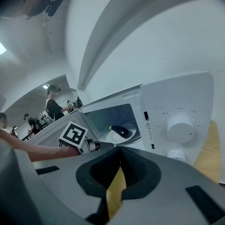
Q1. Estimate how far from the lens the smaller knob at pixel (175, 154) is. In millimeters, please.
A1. 89 mm.

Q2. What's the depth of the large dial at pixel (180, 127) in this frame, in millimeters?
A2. 64 mm.

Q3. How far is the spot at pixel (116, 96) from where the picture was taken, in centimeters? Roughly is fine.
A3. 17 cm.

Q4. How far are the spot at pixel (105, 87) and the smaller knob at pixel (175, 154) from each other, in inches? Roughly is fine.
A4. 37 in.

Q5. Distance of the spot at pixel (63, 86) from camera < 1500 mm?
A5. No.

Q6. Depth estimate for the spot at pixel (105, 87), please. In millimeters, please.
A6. 892 mm.

